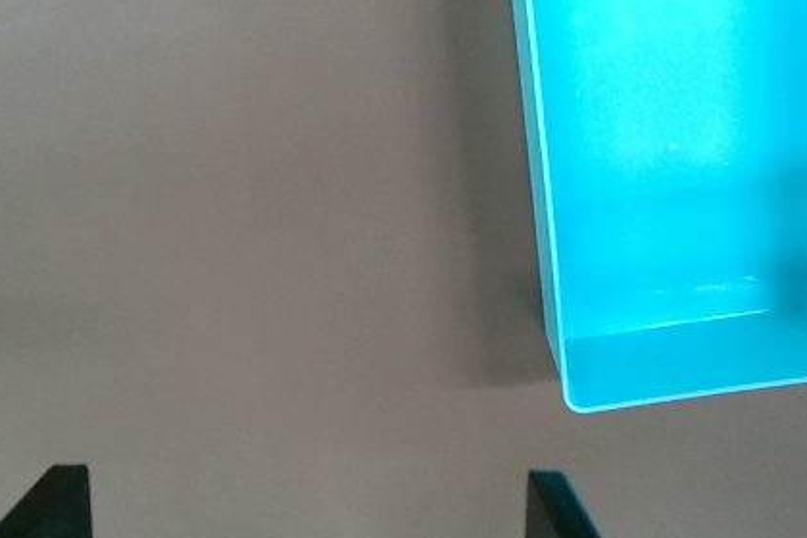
How much must you move, and which ways, to put your fingers on the bin near x=544, y=173?
a: right 135 millimeters; up 49 millimeters; forward 341 millimeters
b: left 135 millimeters; up 49 millimeters; forward 341 millimeters
c: left 135 millimeters; down 49 millimeters; forward 341 millimeters
d: right 135 millimeters; down 49 millimeters; forward 341 millimeters
a: right 135 millimeters; up 49 millimeters; forward 341 millimeters
